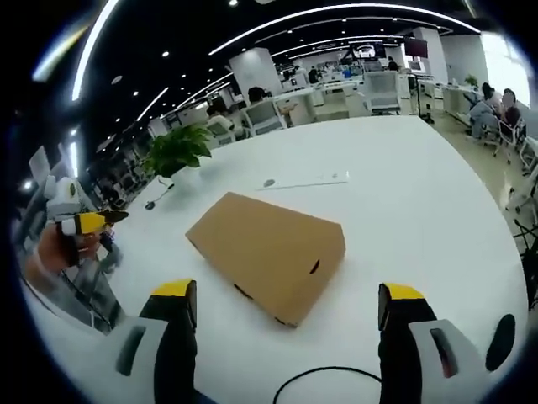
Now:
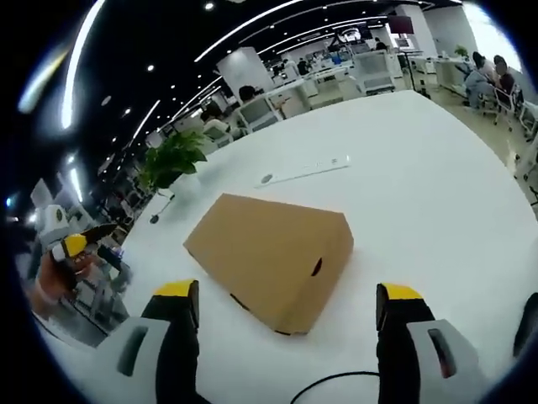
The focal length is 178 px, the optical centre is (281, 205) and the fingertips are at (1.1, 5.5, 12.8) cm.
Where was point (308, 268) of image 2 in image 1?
[307, 267]
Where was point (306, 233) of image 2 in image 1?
[307, 238]
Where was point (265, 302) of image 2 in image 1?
[266, 293]
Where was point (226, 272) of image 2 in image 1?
[231, 264]
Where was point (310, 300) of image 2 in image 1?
[304, 295]
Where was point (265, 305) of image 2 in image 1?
[267, 294]
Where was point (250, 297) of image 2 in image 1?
[252, 287]
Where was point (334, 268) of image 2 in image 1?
[327, 271]
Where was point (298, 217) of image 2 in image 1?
[300, 223]
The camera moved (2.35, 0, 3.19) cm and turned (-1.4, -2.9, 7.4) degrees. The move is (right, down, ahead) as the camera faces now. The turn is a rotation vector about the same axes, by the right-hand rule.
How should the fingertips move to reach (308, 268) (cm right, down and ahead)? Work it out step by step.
Match in image 1: (307, 267)
Lens distortion: small
Without the rotation = (307, 267) rotated by (1.4, 2.9, -7.4) degrees = (324, 258)
Disparity in x = 324 − 308 = 16 px
Pixels from centre = 324 − 281 = 43 px
Depth = (focal length × move right − pixels from centre × move ahead) ÷ disparity = (178 × 2.35 − 43 × 3.19) ÷ 16 = (418.3 − 137.17) ÷ 16 = 281.13 ÷ 16 = 17.6 cm
Right of the camera ≈ 2.9 cm
Down from the camera ≈ 6.7 cm
Offset = (right, down, depth) − fingertips = (2.9, 6.7, 17.6) − (1.1, 5.5, 12.8) = (1.8, 1.2, 4.8) cm
If I closed now, would that point be between the fingertips? no
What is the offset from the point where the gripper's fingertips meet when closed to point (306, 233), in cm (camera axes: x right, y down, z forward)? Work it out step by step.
Match in image 1: (307, 238)
Lens distortion: small
Without the rotation = (307, 238) rotated by (1.4, 2.9, -7.4) degrees = (320, 230)
Disparity in x = 320 − 306 = 14 px
Pixels from centre = 320 − 281 = 39 px
Depth = (focal length × move right − pixels from centre × move ahead) ÷ disparity = (178 × 2.35 − 39 × 3.19) ÷ 14 = (418.3 − 124.41) ÷ 14 = 293.89 ÷ 14 = 21.0 cm
Right of the camera = (x − centre x) × depth ÷ focal length = (306 − 281) × 21.0 ÷ 178 = 2.9 cm
Down from the camera = (y − centre y) × depth ÷ focal length = (233 − 205) × 21.0 ÷ 178 = 3.3 cm
Offset = (right, down, depth) − fingertips = (2.9, 3.3, 21.0) − (1.1, 5.5, 12.8) = (1.8, -2.2, 8.2) cm
If I closed now, would that point be between the fingertips? no
